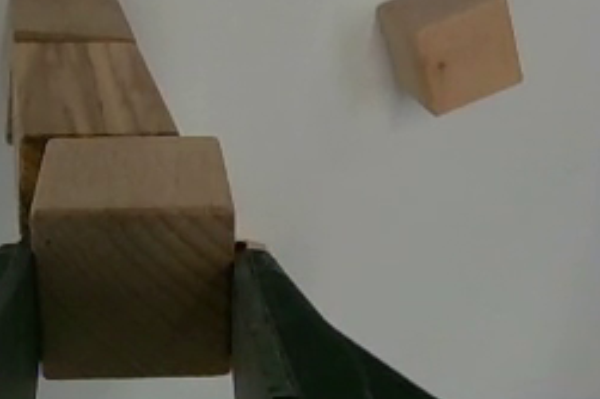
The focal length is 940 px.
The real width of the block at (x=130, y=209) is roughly 3.0 cm.
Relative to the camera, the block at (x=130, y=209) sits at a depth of 14.1 cm.
